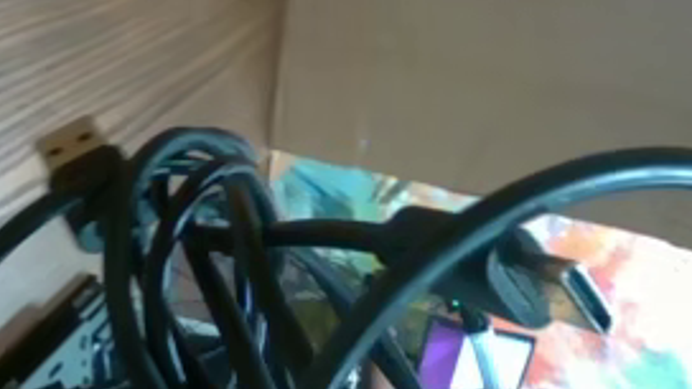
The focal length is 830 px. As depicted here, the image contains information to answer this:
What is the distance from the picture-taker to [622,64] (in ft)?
2.559

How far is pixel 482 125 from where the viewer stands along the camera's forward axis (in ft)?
2.739

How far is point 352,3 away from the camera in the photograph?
33.58 inches

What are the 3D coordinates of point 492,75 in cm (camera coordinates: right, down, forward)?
(13.9, -11.3, 82.2)

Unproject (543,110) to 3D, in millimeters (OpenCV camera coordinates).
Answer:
(186, -78, 812)

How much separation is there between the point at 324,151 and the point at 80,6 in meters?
0.442

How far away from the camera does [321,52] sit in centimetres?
87.4

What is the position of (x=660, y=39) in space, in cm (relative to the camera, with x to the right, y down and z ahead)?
(27.7, -13.6, 76.5)

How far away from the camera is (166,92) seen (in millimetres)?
630

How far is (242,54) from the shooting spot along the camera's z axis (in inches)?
30.49

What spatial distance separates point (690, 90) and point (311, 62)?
364mm

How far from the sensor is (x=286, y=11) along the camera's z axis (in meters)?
0.862

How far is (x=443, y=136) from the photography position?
2.791ft

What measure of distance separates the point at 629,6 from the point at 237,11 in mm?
348

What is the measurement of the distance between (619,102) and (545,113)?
0.066m

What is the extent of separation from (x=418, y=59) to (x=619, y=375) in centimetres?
226.9

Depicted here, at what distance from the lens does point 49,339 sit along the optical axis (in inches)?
20.22

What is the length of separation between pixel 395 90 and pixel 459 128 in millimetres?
75
